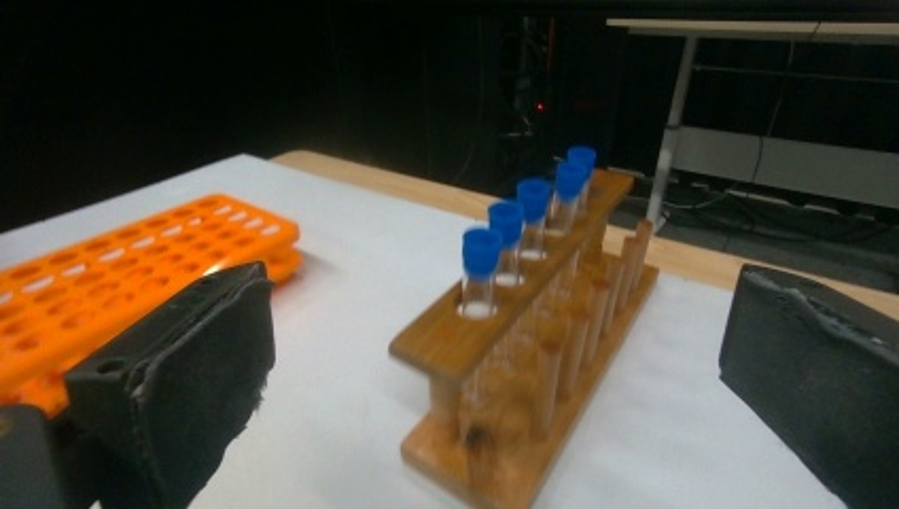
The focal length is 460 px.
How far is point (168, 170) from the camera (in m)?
1.140
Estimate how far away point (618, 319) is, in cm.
31.3
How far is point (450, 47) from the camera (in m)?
1.481
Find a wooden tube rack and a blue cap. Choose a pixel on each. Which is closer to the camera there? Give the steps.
Wooden tube rack: pixel (484, 446), depth ≈ 23.1 cm
Blue cap: pixel (482, 238), depth ≈ 19.6 cm
Depths: 19.6 < 23.1
Closer: blue cap
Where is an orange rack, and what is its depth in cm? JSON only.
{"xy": [77, 293], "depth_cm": 29.5}
